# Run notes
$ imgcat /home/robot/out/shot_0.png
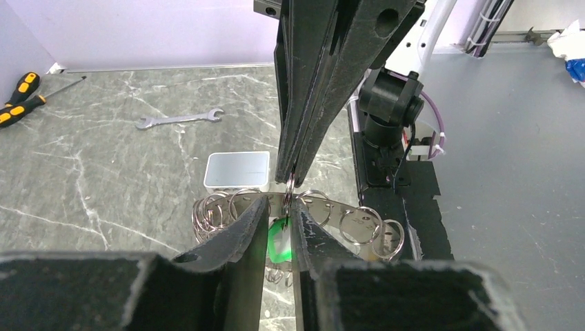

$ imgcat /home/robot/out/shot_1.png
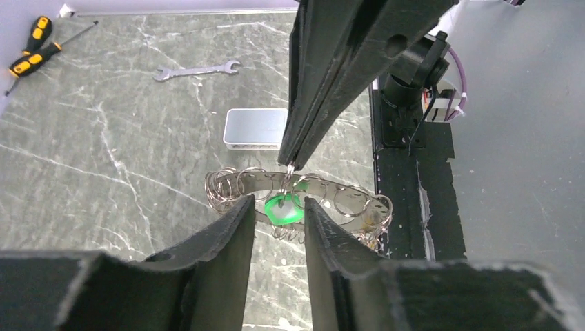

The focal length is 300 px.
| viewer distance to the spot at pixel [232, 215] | 4 in. |
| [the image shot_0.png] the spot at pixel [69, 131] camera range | 23 in. |
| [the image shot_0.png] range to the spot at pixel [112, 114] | 24 in. |
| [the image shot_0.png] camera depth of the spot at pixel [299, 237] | 4 in. |
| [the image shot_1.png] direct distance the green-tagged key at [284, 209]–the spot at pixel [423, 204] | 13 in. |
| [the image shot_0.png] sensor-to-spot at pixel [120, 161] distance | 21 in. |
